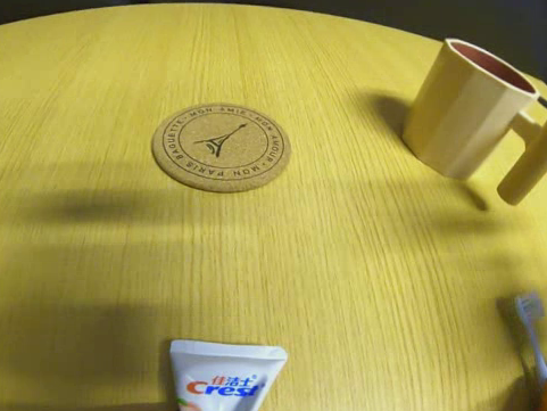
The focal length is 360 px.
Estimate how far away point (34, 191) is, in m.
0.195
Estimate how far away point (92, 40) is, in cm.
30.9
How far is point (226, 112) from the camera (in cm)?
24.4
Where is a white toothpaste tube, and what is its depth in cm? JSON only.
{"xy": [224, 370], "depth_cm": 13.7}
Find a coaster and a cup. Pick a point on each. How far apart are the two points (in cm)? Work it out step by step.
Coaster: pixel (218, 146), depth ≈ 22.3 cm
Cup: pixel (477, 95), depth ≈ 15.9 cm
Offset in the image plane ≈ 16.0 cm
Depth offset = 22.3 - 15.9 = 6.4 cm
Distance = sqrt(offset in the image plane^2 + depth offset^2) = sqrt(16.0^2 + 6.4^2) = 17.2 cm
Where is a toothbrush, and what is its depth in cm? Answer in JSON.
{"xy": [527, 302], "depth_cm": 17.3}
